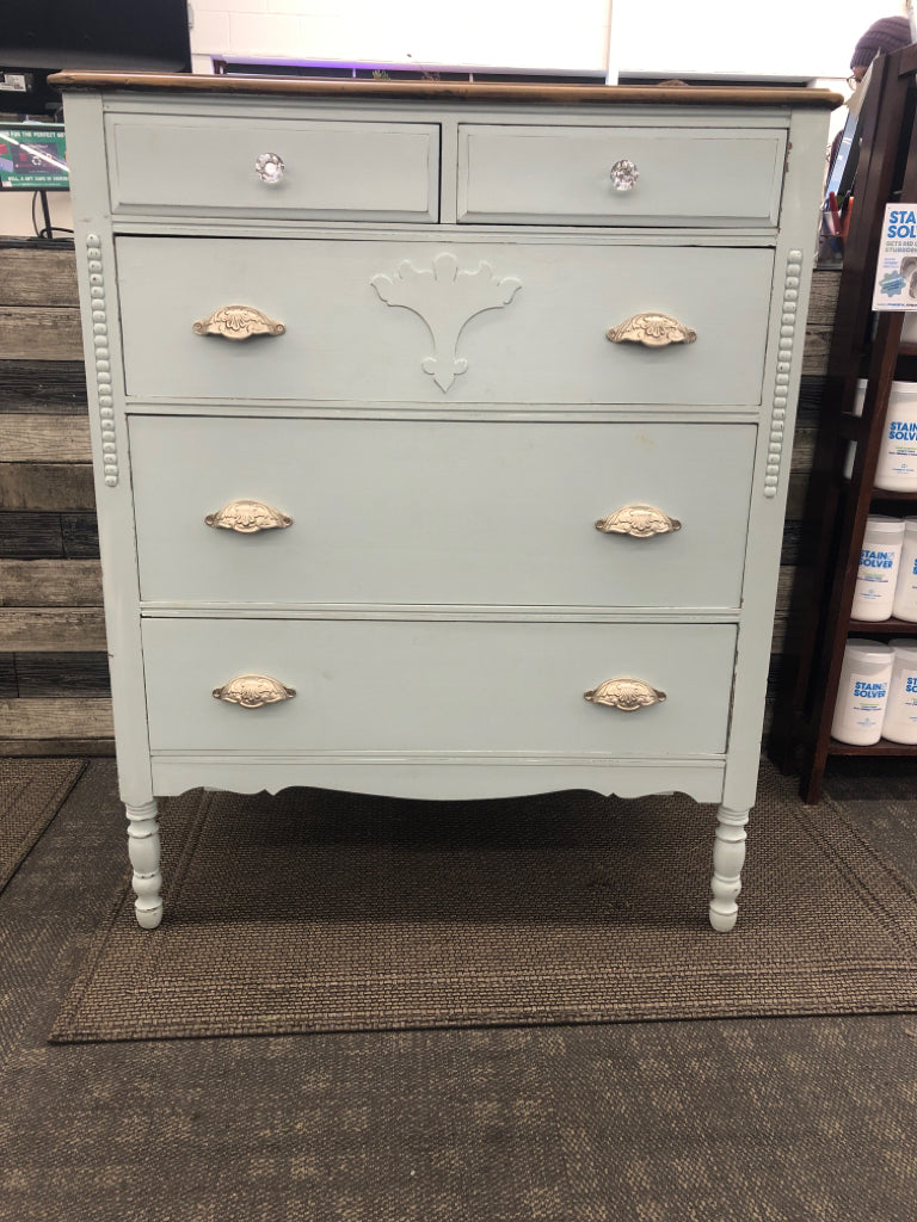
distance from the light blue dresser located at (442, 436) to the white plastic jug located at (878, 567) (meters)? Around 0.91 m
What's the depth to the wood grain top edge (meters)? Around 1.45 m
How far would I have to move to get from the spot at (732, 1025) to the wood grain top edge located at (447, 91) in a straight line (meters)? Around 1.21 m
